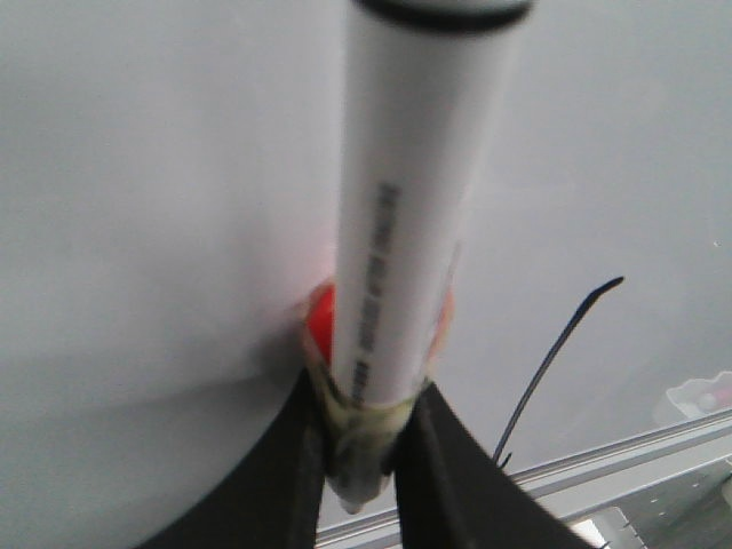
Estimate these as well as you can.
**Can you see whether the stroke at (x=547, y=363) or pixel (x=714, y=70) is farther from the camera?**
the stroke at (x=547, y=363)

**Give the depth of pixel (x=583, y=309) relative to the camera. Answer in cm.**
about 14.8 cm

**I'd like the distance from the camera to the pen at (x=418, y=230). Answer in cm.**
about 5.7 cm

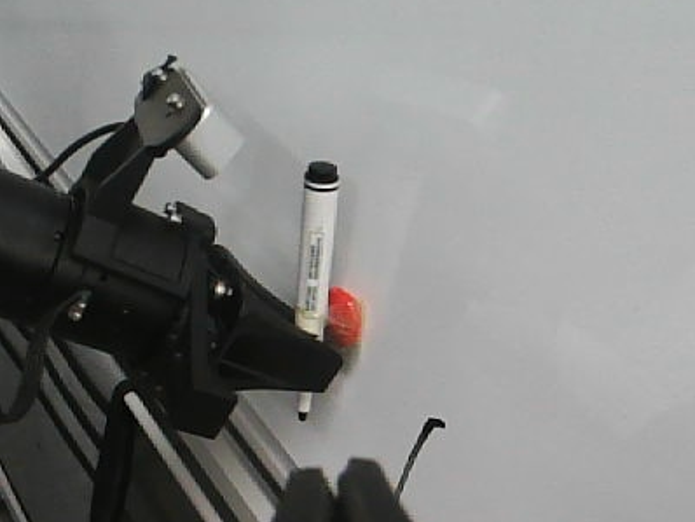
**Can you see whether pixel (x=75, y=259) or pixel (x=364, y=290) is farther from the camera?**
pixel (x=364, y=290)

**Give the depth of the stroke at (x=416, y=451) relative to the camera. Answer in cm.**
about 38.9 cm

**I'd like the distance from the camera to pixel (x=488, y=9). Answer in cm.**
about 31.8 cm

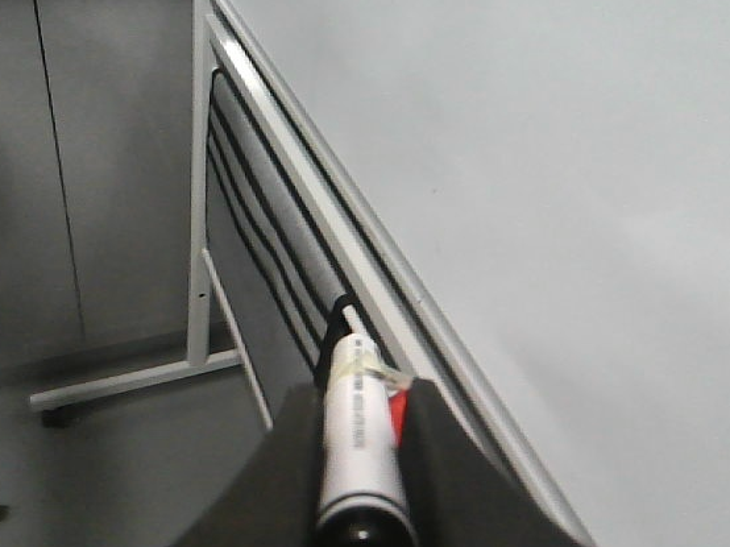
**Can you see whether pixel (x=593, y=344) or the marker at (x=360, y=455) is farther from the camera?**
pixel (x=593, y=344)

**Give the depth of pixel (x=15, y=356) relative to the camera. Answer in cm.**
about 111.3 cm

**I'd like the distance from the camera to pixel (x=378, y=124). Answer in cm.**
about 43.9 cm

